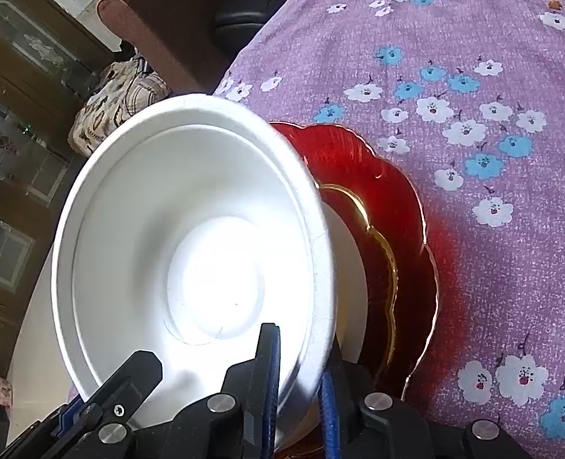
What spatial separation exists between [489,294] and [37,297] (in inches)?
120.88

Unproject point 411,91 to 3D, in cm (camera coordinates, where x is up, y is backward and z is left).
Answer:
(9.9, -22.8, -9.1)

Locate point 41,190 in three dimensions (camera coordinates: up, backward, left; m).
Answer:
(0.351, -2.485, 2.029)

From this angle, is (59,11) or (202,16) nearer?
(202,16)

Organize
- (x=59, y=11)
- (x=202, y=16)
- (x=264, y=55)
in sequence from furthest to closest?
1. (x=59, y=11)
2. (x=202, y=16)
3. (x=264, y=55)

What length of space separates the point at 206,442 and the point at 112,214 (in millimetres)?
140

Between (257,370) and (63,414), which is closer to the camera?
(257,370)

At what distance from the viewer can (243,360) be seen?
15.8 centimetres

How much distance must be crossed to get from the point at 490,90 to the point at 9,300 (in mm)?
3253

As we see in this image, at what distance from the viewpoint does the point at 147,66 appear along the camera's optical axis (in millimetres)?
1408

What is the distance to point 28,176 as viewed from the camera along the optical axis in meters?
2.371

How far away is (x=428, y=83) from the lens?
22.3cm

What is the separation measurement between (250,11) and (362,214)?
1225 mm

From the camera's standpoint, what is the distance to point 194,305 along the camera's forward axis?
0.581ft

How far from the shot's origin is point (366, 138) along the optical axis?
22.1cm

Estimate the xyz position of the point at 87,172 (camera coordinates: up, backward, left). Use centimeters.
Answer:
(2.9, -15.6, 9.7)

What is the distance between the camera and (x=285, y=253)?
15.3 cm

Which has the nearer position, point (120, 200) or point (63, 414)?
point (63, 414)

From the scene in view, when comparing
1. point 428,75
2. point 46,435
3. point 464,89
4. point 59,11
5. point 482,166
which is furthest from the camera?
point 59,11

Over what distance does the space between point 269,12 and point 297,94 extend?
1047mm

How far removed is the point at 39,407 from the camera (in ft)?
5.747

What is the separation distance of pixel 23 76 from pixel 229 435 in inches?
129.25

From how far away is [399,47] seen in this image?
25.3 centimetres
